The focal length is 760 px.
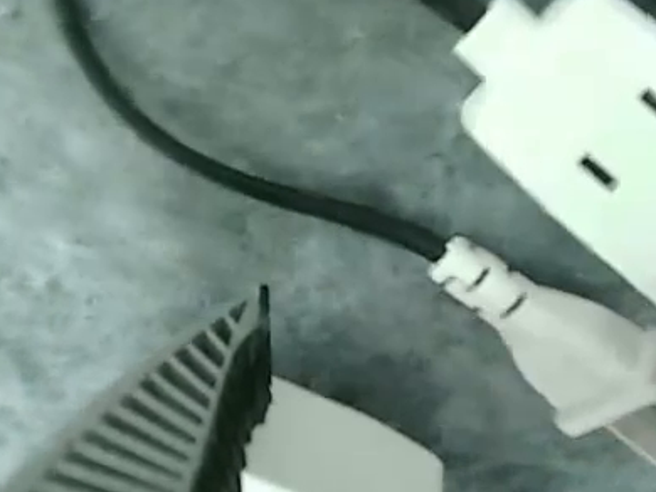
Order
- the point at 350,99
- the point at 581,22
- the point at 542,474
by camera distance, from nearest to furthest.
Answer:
the point at 581,22 → the point at 350,99 → the point at 542,474

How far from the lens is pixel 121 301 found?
0.441ft

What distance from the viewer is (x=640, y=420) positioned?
0.421 ft

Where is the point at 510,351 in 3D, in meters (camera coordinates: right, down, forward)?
(0.033, 0.019, 0.138)

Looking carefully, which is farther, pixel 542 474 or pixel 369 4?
pixel 542 474

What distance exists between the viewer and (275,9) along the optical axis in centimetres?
11.5

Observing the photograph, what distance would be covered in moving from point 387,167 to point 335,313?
0.092ft

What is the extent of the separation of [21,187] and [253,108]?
1.60 inches

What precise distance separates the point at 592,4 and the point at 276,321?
0.241ft

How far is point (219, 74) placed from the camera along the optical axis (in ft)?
0.39

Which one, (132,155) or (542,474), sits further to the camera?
(542,474)

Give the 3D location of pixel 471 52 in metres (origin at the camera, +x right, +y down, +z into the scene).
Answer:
(0.021, -0.028, 0.108)

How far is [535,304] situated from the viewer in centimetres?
12.3

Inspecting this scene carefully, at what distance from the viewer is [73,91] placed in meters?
0.12

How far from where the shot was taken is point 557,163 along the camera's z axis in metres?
0.11

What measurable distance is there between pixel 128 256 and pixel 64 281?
0.48 inches

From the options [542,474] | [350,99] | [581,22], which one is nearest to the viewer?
[581,22]

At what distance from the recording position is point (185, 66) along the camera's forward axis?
11.9 centimetres

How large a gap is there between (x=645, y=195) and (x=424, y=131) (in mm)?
35

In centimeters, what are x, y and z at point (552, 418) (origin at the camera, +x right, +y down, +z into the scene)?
(4.2, 3.2, 14.3)

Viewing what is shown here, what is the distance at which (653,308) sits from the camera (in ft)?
0.44

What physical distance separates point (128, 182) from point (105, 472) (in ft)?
0.17
